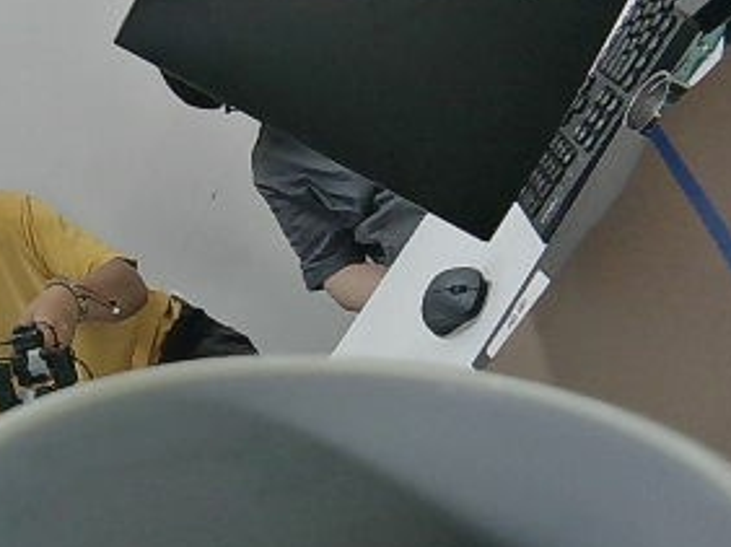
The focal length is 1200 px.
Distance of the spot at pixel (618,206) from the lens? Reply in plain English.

Somewhere near 82.4 cm.

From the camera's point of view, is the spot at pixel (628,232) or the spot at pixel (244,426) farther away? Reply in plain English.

Probably the spot at pixel (628,232).

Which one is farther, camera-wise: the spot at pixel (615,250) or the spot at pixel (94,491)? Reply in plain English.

The spot at pixel (615,250), it's more distant.

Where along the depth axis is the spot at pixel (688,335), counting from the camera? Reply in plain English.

Somewhere near 67.0 cm.

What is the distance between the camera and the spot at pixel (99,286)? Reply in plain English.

210.2 cm from the camera.

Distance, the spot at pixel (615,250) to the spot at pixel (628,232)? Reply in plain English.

About 1.5 cm, straight-line.

